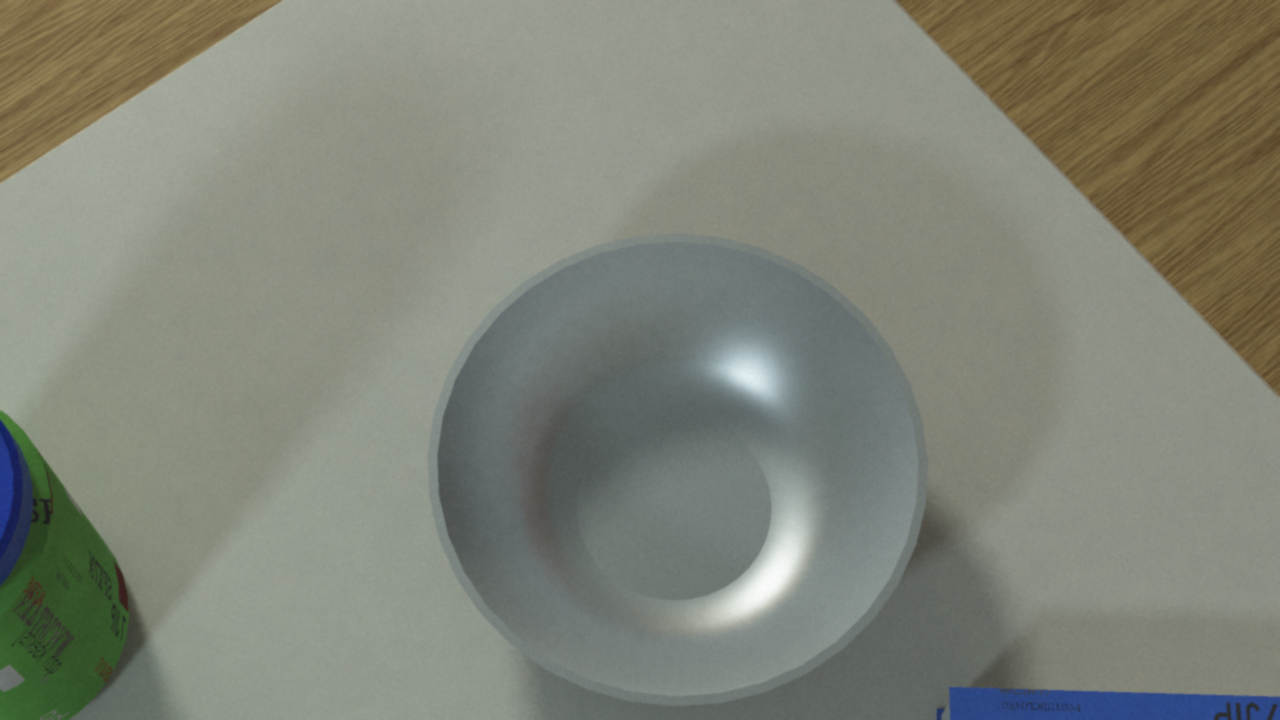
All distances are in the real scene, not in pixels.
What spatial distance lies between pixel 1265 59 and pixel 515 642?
103.9 centimetres

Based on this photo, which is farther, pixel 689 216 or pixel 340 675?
pixel 689 216

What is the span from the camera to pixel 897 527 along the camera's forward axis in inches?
26.40

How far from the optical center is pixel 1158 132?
149.7 centimetres

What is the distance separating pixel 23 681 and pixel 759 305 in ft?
0.847

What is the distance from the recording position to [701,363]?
723 millimetres

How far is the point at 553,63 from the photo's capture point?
2.555 feet

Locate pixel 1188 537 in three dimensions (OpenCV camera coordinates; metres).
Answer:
(0.181, 0.059, 0.713)

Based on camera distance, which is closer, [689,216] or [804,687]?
[804,687]

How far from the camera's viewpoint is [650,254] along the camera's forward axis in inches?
27.57

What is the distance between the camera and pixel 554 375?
0.713 metres

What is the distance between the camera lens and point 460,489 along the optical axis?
0.679 meters

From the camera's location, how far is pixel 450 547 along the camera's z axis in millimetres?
657

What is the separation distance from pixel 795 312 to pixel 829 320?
1.3cm

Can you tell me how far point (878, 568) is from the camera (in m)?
0.668

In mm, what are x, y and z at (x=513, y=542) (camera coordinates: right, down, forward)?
(-41, 59, 693)

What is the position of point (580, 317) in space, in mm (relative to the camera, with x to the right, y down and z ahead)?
(-20, -14, 709)

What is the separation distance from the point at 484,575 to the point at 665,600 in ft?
0.212

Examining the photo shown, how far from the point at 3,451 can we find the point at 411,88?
0.244 m

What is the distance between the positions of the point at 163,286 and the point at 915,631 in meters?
0.281
